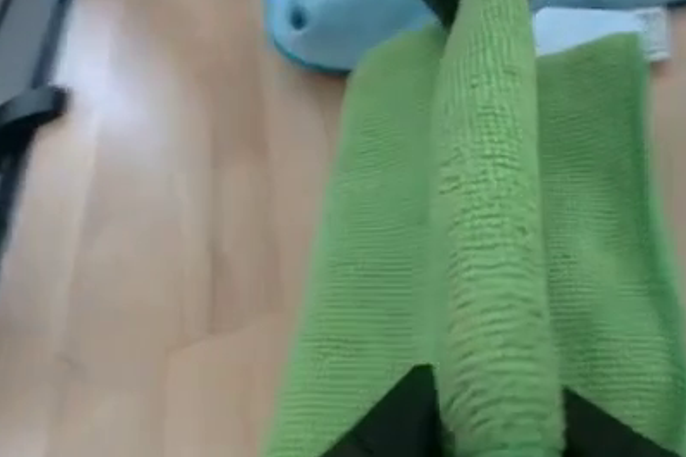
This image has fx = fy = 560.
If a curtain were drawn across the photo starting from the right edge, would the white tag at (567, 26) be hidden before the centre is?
yes

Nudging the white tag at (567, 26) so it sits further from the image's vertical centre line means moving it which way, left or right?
right

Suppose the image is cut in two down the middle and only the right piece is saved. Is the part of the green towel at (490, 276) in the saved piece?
yes

